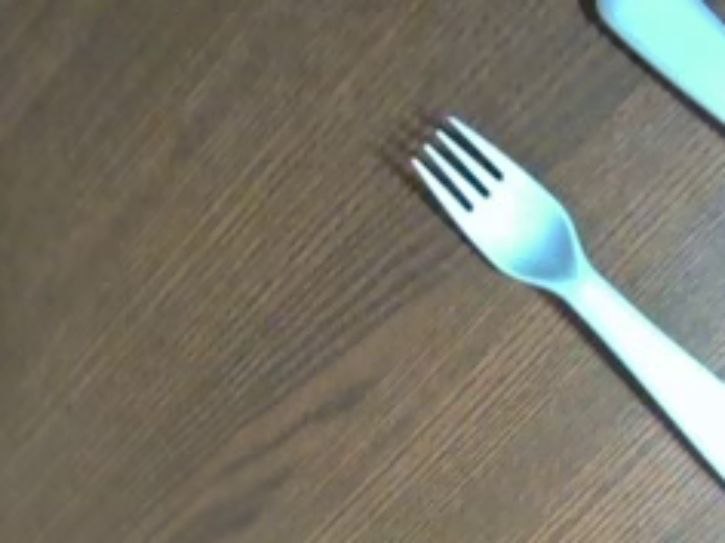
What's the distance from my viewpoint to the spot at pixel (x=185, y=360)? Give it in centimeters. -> I'd say 31.0 centimeters.
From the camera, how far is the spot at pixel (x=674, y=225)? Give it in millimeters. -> The spot at pixel (x=674, y=225) sits about 296 millimeters away.
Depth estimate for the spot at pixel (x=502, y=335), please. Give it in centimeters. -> Somewhere near 30.2 centimeters.
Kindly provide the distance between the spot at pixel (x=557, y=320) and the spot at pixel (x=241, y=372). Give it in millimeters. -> They're about 98 millimeters apart.
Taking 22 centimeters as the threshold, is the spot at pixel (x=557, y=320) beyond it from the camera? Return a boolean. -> true
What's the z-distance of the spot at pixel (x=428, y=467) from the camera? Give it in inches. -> About 12.0 inches from the camera.
